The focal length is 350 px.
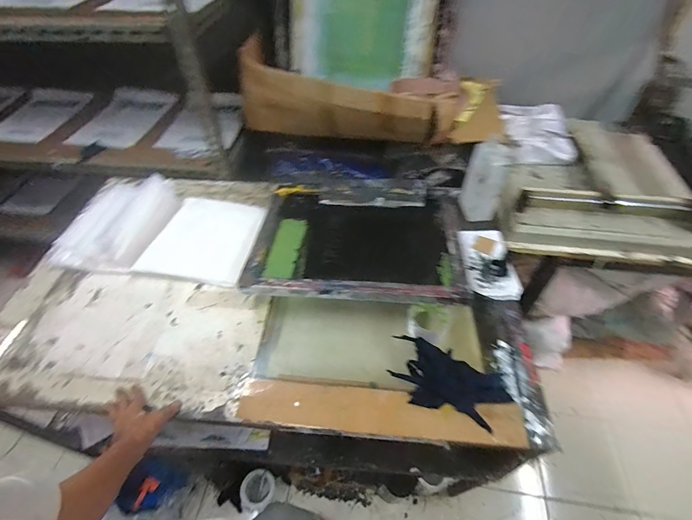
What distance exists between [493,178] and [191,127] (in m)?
1.00

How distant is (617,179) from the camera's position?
1.01m

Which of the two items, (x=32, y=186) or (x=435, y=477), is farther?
(x=32, y=186)

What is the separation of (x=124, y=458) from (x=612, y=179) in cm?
132.3

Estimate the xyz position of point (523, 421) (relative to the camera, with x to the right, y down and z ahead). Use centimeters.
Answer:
(32.2, 29.3, 62.9)

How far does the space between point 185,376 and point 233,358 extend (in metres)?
0.10

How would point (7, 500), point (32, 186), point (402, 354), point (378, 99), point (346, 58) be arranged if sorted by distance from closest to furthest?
point (7, 500), point (402, 354), point (378, 99), point (346, 58), point (32, 186)

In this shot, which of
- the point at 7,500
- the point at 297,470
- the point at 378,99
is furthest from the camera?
the point at 297,470

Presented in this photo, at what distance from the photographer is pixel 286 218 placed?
0.94m

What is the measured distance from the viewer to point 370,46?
0.96m

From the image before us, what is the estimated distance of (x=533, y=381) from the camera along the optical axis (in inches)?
26.51

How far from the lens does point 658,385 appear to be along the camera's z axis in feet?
4.79

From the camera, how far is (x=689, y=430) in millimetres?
1366

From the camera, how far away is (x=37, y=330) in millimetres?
757

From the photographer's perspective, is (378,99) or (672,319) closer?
(378,99)

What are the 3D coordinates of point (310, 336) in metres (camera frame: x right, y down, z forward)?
(-0.082, 0.176, 0.792)

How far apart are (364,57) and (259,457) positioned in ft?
3.70

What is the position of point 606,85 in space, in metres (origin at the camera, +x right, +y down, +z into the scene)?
(0.932, -0.623, 1.239)

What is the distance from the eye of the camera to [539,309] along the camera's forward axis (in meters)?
1.21

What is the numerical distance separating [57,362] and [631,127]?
171.9cm

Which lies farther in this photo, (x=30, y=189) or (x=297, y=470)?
(x=30, y=189)

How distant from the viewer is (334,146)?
4.213 ft

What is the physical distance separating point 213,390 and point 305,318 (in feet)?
0.81
